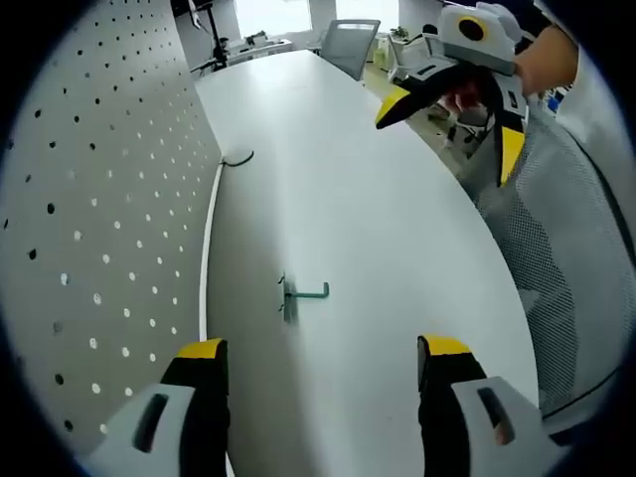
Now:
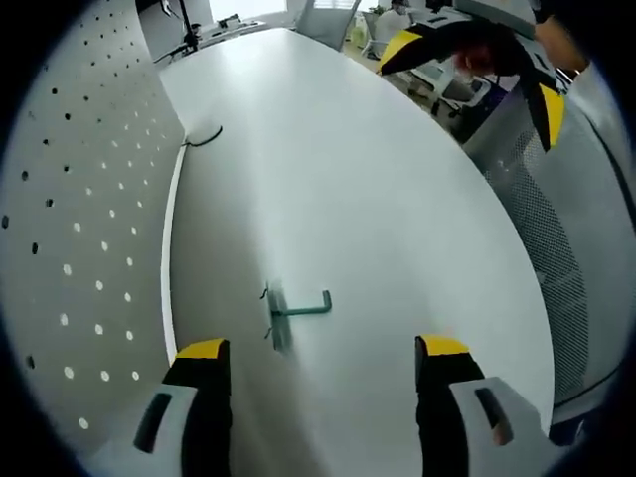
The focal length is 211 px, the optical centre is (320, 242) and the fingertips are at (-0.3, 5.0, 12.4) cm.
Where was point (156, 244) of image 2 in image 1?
[196, 253]
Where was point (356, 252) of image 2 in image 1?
[353, 256]
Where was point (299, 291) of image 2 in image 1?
[307, 279]
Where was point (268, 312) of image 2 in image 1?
[282, 294]
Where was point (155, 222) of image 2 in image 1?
[194, 232]
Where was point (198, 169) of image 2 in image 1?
[233, 187]
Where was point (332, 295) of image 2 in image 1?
[331, 286]
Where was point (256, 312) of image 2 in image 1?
[273, 293]
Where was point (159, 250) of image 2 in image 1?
[199, 259]
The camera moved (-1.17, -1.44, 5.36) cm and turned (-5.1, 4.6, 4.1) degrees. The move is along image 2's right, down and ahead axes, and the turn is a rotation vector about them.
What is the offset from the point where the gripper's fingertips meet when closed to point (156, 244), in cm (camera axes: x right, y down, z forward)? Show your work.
Same point in image 1: (196, 253)
Lens distortion: too large to triangulate
Depth by eye ≈ 14.2 cm
Right of the camera ≈ -14.2 cm
Down from the camera ≈ 0.2 cm
From the fingertips = (right, down, depth) - fingertips = (-14.2, 0.2, 14.2) - (-0.3, 5.0, 12.4) = (-13.9, -4.8, 1.8) cm
Between the fingers? no
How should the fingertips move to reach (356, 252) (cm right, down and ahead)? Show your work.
Same point in image 1: (353, 256)
Lens distortion: small
Without the rotation = (353, 256) rotated by (5.1, -4.6, -4.1) degrees = (336, 235)
Shift in x = 336 - 356 = -20 px
Pixels from centre = 336 - 320 = 16 px
Depth = (focal length * move right - pixels from centre * move ahead) / shift = (211 * (-1.17) - 16 * 5.36) / (-20) = (-246.87 - 85.76) / (-20) = -332.63 / (-20) = 16.6 cm
Right of the camera = (x - centre x) * depth / focal length = (356 - 320) * 16.6 / 211 = 2.8 cm
Down from the camera = (y - centre y) * depth / focal length = (252 - 242) * 16.6 / 211 = 0.8 cm
From the fingertips = (right, down, depth) - fingertips = (2.8, 0.8, 16.6) - (-0.3, 5.0, 12.4) = (3.1, -4.2, 4.2) cm
Between the fingers? no
